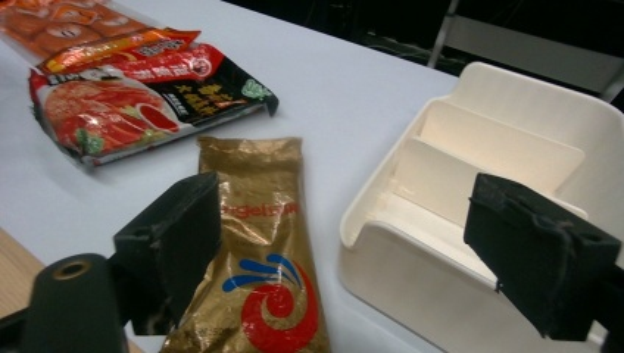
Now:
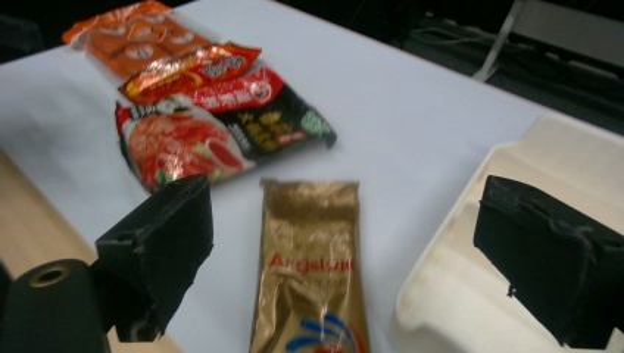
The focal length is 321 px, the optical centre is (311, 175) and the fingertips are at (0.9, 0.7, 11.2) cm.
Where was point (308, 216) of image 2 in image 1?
[248, 168]
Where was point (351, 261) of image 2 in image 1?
[294, 205]
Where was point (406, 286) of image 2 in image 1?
[346, 219]
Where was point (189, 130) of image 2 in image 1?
[117, 94]
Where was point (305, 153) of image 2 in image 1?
[246, 118]
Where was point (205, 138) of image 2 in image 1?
[135, 103]
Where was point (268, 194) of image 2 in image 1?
[205, 150]
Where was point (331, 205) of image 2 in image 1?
[274, 159]
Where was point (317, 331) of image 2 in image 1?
[258, 271]
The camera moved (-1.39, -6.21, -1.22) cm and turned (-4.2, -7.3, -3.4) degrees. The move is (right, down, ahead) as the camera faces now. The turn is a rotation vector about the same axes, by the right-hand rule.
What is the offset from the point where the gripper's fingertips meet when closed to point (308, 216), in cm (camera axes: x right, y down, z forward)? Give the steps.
Match in image 1: (248, 168)
Lens distortion: small
Without the rotation = (248, 168) rotated by (4.2, 7.3, 3.4) degrees = (291, 142)
Disparity in y = 142 - 216 = -74 px
Pixels from centre = 142 - 175 = -33 px
Depth = (focal length * move down - pixels from centre * move ahead) / disparity = (321 * (-6.21) - (-33) * (-1.22)) / (-74) = (-1993.41 - 40.26) / (-74) = -2033.67 / (-74) = 27.5 cm
Right of the camera = (x - centre x) * depth / focal length = (308 - 311) * 27.5 / 321 = -0.3 cm
Down from the camera = (y - centre y) * depth / focal length = (216 - 175) * 27.5 / 321 = 3.5 cm
From the fingertips = (right, down, depth) - fingertips = (-0.3, 3.5, 27.5) - (0.9, 0.7, 11.2) = (-1.2, 2.8, 16.3) cm
If I closed now, would that point be between the fingertips? no
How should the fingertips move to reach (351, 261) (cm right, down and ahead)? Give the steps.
Match in image 1: (294, 205)
Lens distortion: small
Without the rotation = (294, 205) rotated by (4.2, 7.3, 3.4) degrees = (334, 182)
Disparity in y = 182 - 261 = -79 px
Pixels from centre = 182 - 175 = 7 px
Depth = (focal length * move down - pixels from centre * move ahead) / disparity = (321 * (-6.21) - 7 * (-1.22)) / (-79) = (-1993.41 - (-8.54)) / (-79) = -1984.87 / (-79) = 25.1 cm
Right of the camera = (x - centre x) * depth / focal length = (351 - 311) * 25.1 / 321 = 3.1 cm
Down from the camera = (y - centre y) * depth / focal length = (261 - 175) * 25.1 / 321 = 6.7 cm
From the fingertips = (right, down, depth) - fingertips = (3.1, 6.7, 25.1) - (0.9, 0.7, 11.2) = (2.2, 6.0, 13.9) cm
If I closed now, would that point be between the fingertips? no
